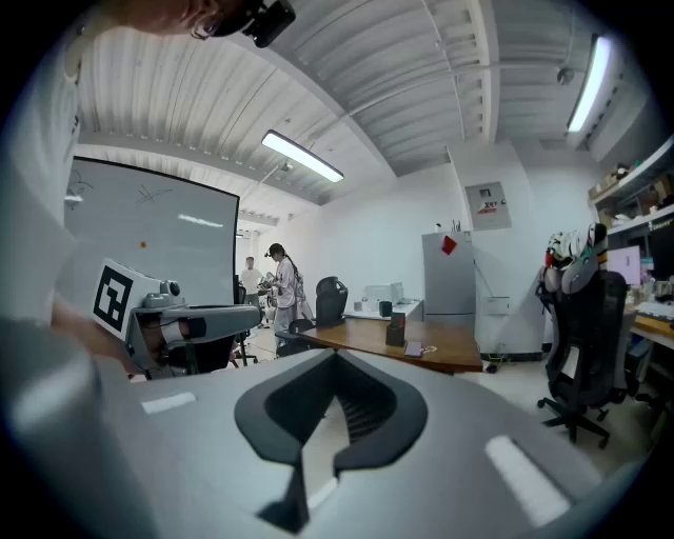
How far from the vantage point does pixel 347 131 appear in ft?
5.443

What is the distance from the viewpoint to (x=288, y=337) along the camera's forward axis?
121.9 centimetres

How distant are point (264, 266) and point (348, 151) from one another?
364.0 centimetres

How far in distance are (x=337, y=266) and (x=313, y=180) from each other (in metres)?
1.696

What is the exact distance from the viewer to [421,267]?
7.054 feet

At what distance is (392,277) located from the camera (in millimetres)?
2407

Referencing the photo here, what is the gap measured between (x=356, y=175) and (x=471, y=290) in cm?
247.1

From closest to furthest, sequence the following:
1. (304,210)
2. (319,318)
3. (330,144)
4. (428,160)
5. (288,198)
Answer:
(319,318) → (330,144) → (428,160) → (288,198) → (304,210)

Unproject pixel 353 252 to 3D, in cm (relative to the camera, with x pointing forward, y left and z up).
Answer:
(283.8, -26.4, 32.2)

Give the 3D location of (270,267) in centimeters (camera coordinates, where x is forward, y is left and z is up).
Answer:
(415.7, 188.5, 5.6)

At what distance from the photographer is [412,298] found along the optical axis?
2.198 meters

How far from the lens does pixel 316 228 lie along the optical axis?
339.2cm

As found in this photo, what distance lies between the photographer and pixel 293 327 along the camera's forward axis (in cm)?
149.3

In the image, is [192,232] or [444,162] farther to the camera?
[444,162]

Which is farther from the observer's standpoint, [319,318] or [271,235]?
[271,235]

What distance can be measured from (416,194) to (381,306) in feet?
6.415

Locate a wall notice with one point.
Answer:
[487, 204]

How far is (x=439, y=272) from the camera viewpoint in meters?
1.500
